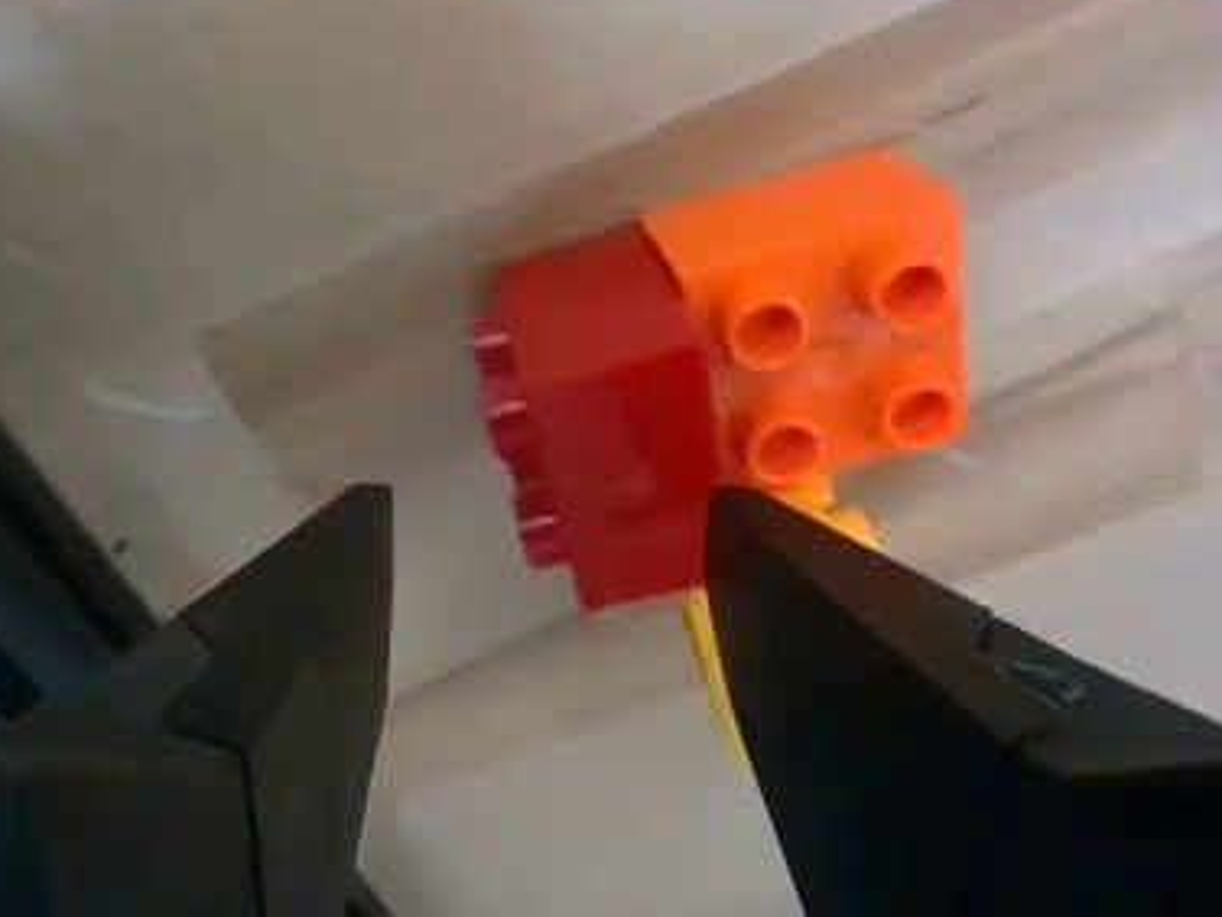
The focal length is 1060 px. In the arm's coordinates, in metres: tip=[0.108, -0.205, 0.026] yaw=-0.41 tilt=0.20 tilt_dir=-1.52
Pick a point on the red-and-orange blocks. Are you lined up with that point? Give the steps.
Red-and-orange blocks: at (726, 408)
Where the gripper would land: (539, 465)
Offset right in the image ~ 0.023 m
Offset up in the image ~ 0.003 m
Image right, in the arm's axes = (cos(yaw), sin(yaw)) = (cos(-0.41), sin(-0.41)) = (0.917, -0.399)
Image up, in the arm's axes = (-sin(yaw), cos(yaw)) = (0.399, 0.917)
Move = offset right * image right + offset up * image up = 0.023 * (0.917, -0.399) + 0.003 * (0.399, 0.917) = (0.022, -0.006) m
New position = tip + move = (0.108, -0.205) + (0.022, -0.006) = (0.130, -0.211) m
Distance to move = sqrt(0.022**2 + (-0.006)**2) = 0.023 m
Lined up (within 0.02 m)? 0.023 >= 0.02, so no
